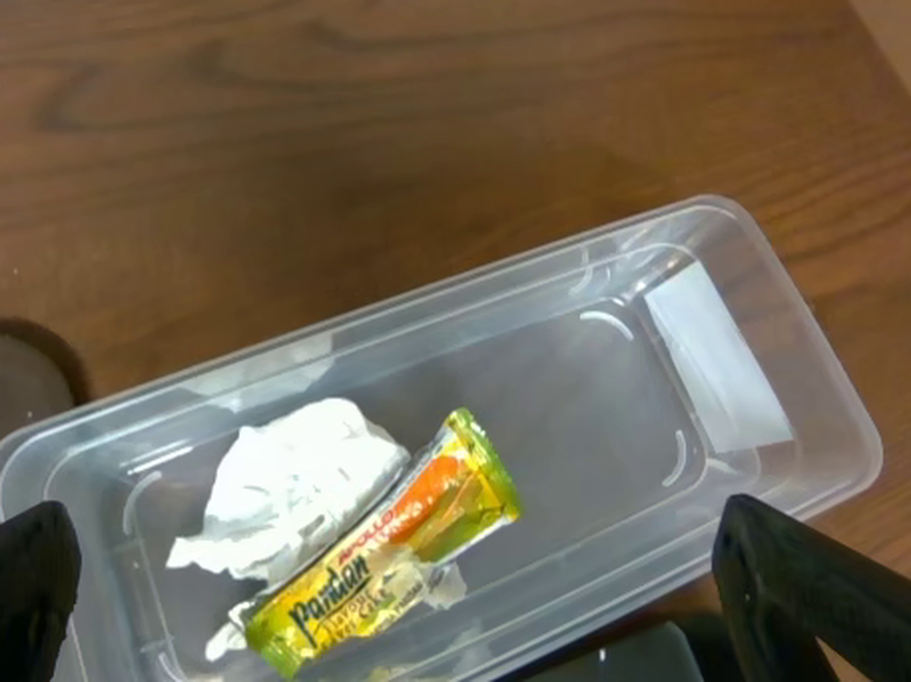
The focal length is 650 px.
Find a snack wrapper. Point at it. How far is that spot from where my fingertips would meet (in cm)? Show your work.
Where the fingertips would meet: at (381, 558), depth ≈ 9.5 cm
Snack wrapper: at (449, 505), depth ≈ 28.1 cm
Forward = object depth − fingertip depth = 28.1 − 9.5 = 18.6 cm
Right of the fingertips ≈ 2.9 cm
Down from the fingertips ≈ 4.6 cm
Total distance = √(forward² + right² + down²) = √(18.6² + 2.9² + 4.6²) = 19.4 cm
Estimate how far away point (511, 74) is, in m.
0.41
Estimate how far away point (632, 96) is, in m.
0.41
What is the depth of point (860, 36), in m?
0.44
